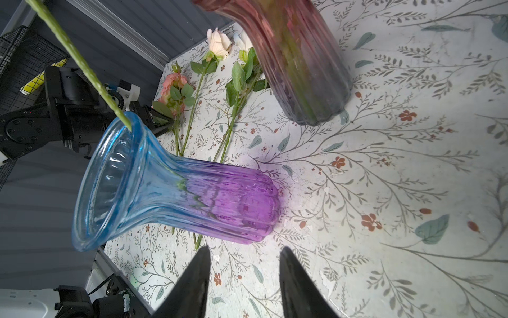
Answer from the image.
Q: Sideways and up-down adjustment to point the claw at the vase near (141, 186)? Use a full sentence.
A: The in-plane displacement between the gripper axis and the vase near (141, 186) amounts to 2.6 inches left and 0.7 inches up.
Q: Please report the distance between the lens and the vase near (141, 186). Use a full sentence.
A: Looking through the camera, the vase near (141, 186) is about 4.7 inches away.
